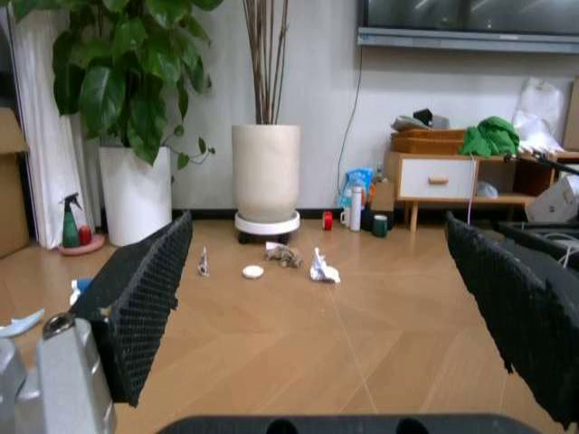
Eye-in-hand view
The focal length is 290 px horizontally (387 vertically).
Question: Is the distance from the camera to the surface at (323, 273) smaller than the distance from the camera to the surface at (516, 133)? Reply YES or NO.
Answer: YES.

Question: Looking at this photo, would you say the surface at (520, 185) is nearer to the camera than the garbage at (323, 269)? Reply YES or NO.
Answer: NO.

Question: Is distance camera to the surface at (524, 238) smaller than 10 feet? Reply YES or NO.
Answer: YES.

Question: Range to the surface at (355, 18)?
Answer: 6.2 feet or so.

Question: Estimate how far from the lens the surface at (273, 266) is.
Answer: It's 4.5 feet away.

